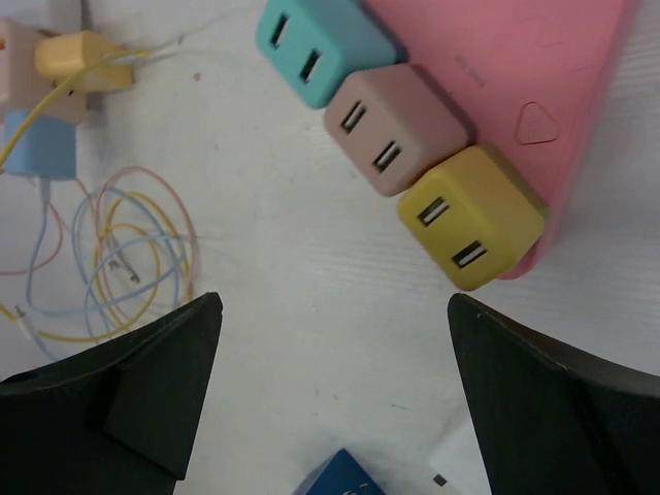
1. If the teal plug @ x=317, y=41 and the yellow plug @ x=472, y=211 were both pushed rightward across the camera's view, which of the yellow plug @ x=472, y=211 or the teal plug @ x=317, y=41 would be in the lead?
the yellow plug
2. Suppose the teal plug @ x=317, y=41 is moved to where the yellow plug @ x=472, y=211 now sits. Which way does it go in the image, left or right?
right
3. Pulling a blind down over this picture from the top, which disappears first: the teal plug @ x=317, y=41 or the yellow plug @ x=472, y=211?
the teal plug
